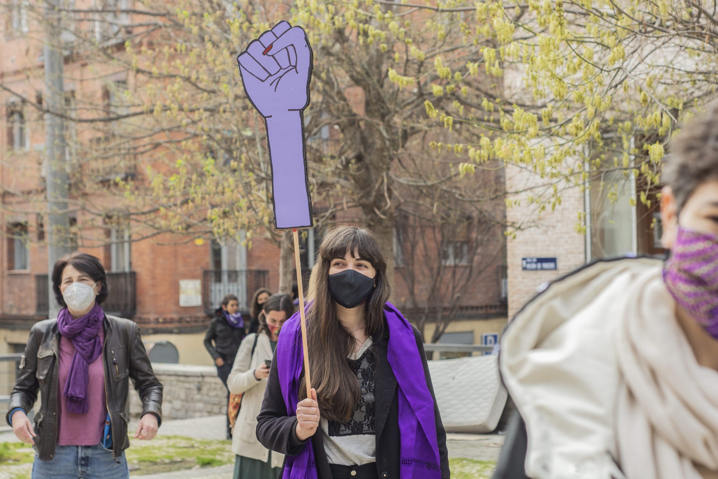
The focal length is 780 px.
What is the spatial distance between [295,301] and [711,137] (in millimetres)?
10915

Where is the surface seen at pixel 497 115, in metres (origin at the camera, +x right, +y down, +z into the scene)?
(2.14, -1.92, 12.09)

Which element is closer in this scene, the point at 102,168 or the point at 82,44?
the point at 82,44

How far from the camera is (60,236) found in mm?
11188

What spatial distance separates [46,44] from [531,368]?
37.5 feet

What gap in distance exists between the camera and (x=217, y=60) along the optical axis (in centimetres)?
995

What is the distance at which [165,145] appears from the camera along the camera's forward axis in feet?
40.0

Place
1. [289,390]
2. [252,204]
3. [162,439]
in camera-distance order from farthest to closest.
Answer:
[162,439] → [252,204] → [289,390]

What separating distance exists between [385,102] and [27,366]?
6.10m

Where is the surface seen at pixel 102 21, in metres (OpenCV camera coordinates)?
(-3.86, -3.27, 11.74)

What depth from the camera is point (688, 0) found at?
20.1ft

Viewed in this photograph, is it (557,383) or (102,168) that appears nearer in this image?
(557,383)

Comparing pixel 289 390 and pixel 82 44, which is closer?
pixel 289 390

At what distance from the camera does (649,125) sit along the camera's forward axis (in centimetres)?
630

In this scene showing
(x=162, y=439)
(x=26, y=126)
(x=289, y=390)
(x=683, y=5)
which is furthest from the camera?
(x=26, y=126)

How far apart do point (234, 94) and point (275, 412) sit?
7.26 metres

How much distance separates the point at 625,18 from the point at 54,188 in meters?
8.50

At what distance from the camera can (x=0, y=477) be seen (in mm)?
8320

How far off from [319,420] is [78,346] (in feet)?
6.51

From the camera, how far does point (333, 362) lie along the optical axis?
3439mm

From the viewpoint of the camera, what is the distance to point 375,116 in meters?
10.2

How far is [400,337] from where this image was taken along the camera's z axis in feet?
11.8

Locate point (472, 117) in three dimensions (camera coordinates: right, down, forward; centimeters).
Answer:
(127, -136, 870)
